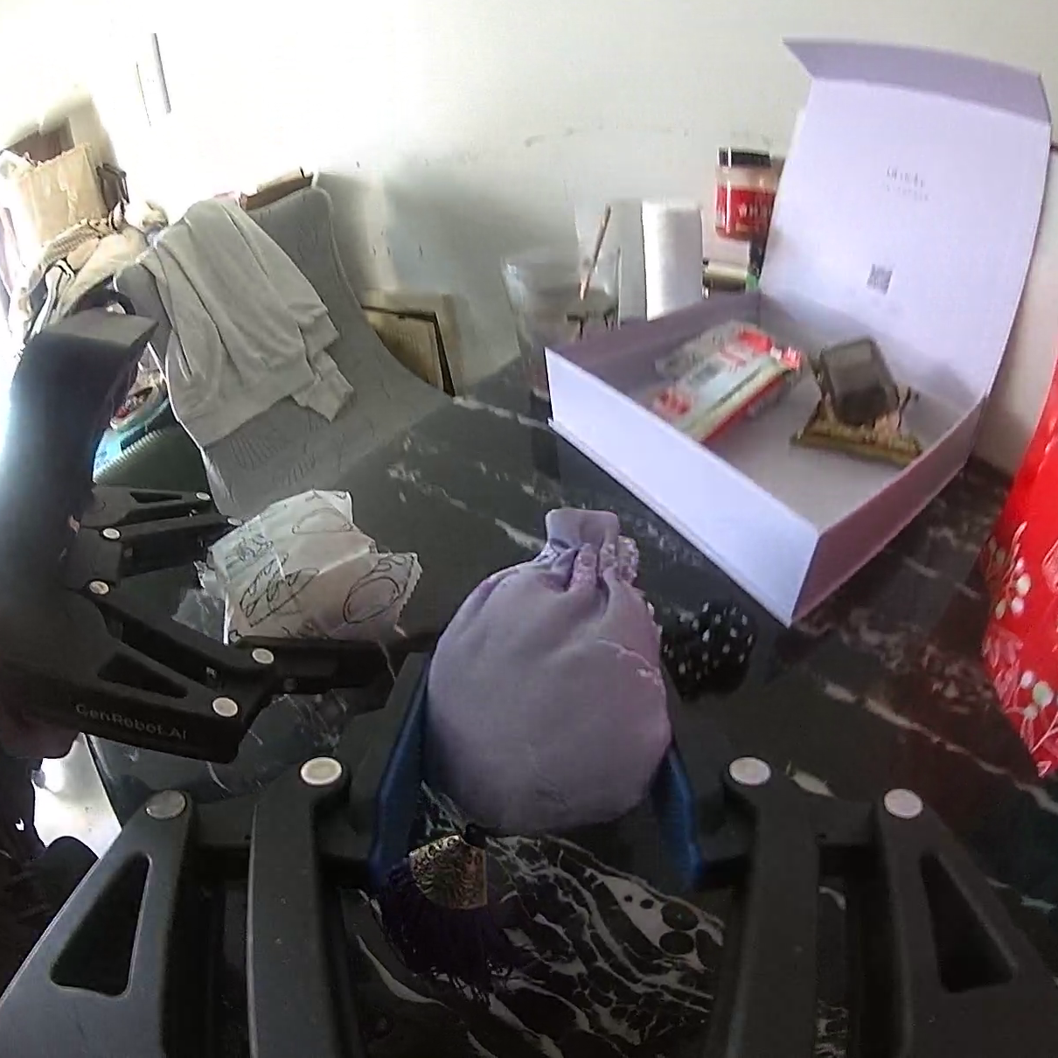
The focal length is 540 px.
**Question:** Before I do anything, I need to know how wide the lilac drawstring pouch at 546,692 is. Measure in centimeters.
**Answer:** Around 4.4 cm across.

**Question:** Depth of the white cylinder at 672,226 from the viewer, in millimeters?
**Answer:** Roughly 390 mm from the viewpoint.

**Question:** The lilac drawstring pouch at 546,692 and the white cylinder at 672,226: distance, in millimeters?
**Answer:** Close to 426 mm.

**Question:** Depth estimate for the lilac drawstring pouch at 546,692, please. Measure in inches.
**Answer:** Somewhere near 3.5 in.

